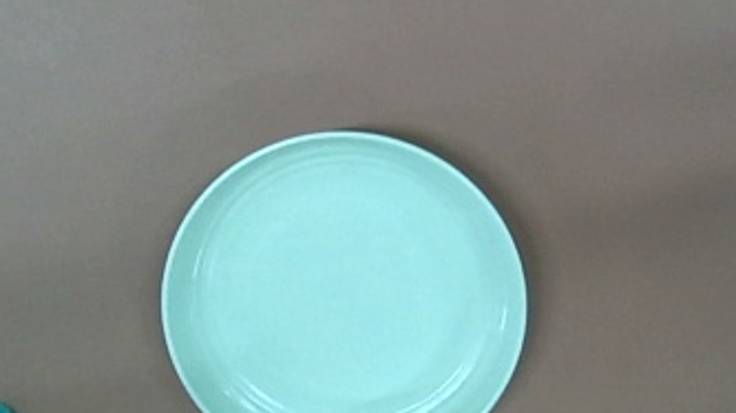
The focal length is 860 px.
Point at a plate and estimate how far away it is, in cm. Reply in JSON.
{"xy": [345, 279], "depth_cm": 48.5}
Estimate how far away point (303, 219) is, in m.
0.477
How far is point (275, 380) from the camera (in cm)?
49.5
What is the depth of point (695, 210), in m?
0.481
